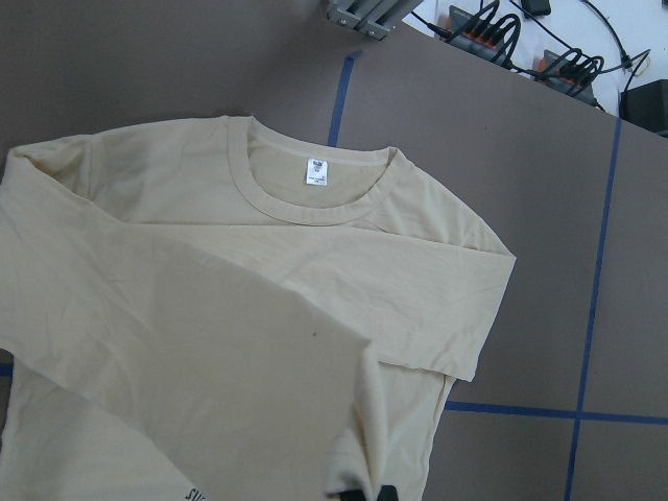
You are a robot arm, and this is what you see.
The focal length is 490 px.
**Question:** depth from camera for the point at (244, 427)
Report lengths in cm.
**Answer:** 23.8 cm

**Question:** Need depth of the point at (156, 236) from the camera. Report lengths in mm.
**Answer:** 400 mm

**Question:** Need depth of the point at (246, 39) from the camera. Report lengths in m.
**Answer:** 0.452 m

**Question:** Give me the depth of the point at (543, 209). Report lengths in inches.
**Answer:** 23.5 in

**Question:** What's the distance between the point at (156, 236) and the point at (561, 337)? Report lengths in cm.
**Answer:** 49.1 cm

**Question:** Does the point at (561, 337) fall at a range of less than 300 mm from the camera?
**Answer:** No

